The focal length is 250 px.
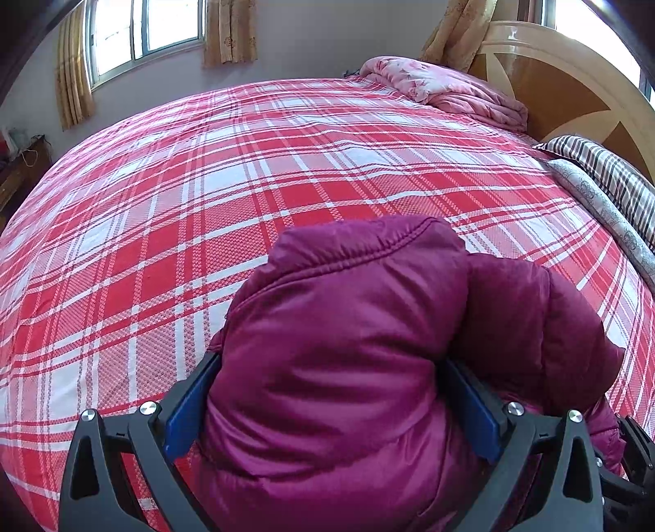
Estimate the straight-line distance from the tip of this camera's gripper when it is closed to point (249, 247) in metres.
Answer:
0.091

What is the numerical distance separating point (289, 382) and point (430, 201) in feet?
0.685

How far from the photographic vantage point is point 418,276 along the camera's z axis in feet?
0.287

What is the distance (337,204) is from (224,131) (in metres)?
0.281

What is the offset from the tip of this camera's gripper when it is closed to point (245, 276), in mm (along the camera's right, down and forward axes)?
(-53, -37, 24)

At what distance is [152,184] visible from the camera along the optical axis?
23.3 centimetres

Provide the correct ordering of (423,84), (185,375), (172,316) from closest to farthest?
(185,375), (172,316), (423,84)

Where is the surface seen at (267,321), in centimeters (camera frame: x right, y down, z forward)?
(-2.1, 1.4, 8.3)

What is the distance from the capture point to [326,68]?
4.449ft

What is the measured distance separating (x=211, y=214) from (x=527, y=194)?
40.2 centimetres

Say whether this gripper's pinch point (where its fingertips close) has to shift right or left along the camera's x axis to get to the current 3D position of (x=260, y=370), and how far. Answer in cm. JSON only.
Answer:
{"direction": "left", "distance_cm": 2.3}

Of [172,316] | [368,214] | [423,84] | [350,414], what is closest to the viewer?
[350,414]

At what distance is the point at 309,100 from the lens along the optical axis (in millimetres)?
467

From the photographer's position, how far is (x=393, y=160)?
0.879ft

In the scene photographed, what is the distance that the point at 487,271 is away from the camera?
0.092 metres

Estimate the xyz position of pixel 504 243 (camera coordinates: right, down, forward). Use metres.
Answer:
(0.159, -0.034, 0.187)

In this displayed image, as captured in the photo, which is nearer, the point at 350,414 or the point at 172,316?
the point at 350,414

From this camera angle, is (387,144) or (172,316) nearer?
(172,316)

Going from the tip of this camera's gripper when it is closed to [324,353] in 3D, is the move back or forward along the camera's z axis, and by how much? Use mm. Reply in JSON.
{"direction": "back", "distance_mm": 53}

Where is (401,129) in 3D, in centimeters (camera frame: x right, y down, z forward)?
(12.0, -25.3, 35.4)

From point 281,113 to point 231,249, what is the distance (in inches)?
14.29

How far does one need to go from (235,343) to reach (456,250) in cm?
9.6

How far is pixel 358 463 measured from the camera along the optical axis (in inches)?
2.69

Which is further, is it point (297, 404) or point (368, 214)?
point (368, 214)

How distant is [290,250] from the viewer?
8.9 centimetres

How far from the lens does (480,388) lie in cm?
7.9
